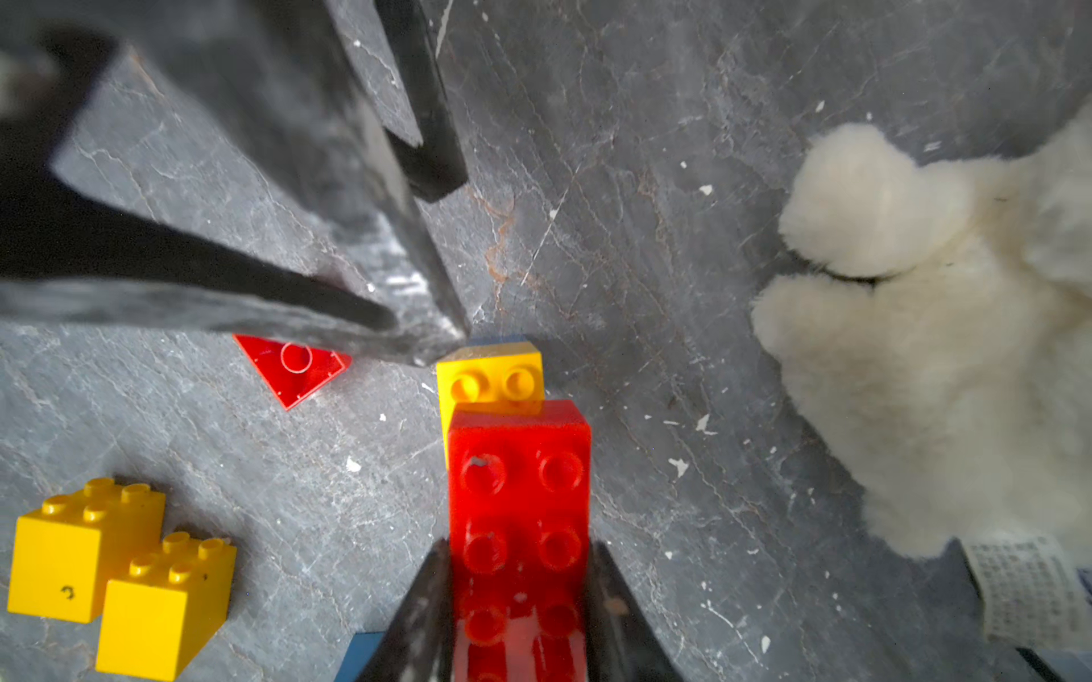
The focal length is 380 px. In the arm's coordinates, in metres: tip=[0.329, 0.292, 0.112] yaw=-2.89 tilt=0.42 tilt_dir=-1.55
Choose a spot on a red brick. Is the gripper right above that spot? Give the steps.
Red brick: pixel (518, 473)
Spot straight below the gripper: (528, 559)
Offset right in the picture: about -0.004 m
Offset up in the picture: about 0.026 m
Picture right, in the arm's axes = (cos(yaw), sin(yaw)) = (cos(-2.89), sin(-2.89)) = (-0.969, -0.249)
Picture up, in the arm's axes = (-sin(yaw), cos(yaw)) = (0.249, -0.969)
Move = offset right * picture right + offset up * picture up = -0.004 * (-0.969, -0.249) + 0.026 * (0.249, -0.969) = (0.010, -0.024) m
Target = tip + move = (0.329, 0.292) + (0.010, -0.024) = (0.339, 0.268) m
Length of the move = sqrt(0.010^2 + (-0.024)^2) = 0.026 m
Lined up (within 0.02 m)? 0.026 >= 0.02, so no
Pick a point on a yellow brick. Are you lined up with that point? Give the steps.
Yellow brick: pixel (491, 378)
Spot straight below the gripper: (528, 559)
Offset right in the picture: about -0.009 m
Offset up in the picture: about 0.041 m
Picture right, in the arm's axes = (cos(yaw), sin(yaw)) = (cos(-2.89), sin(-2.89)) = (-0.969, -0.249)
Picture up, in the arm's axes = (-sin(yaw), cos(yaw)) = (0.249, -0.969)
Move = offset right * picture right + offset up * picture up = -0.009 * (-0.969, -0.249) + 0.041 * (0.249, -0.969) = (0.019, -0.037) m
Target = tip + move = (0.329, 0.292) + (0.019, -0.037) = (0.348, 0.255) m
Length of the move = sqrt(0.019^2 + (-0.037)^2) = 0.042 m
Lined up (within 0.02 m)? 0.042 >= 0.02, so no
